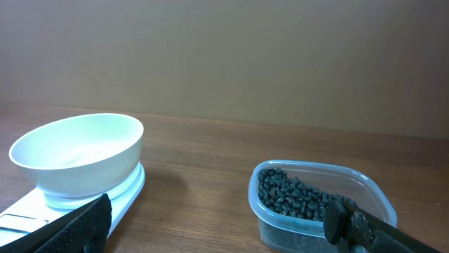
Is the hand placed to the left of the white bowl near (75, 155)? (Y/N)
N
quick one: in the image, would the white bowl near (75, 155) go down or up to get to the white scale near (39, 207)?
Down
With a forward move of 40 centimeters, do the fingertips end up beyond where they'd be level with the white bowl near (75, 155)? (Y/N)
Y
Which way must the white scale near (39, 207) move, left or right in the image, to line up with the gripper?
Right
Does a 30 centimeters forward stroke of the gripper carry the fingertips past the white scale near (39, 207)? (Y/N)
Y
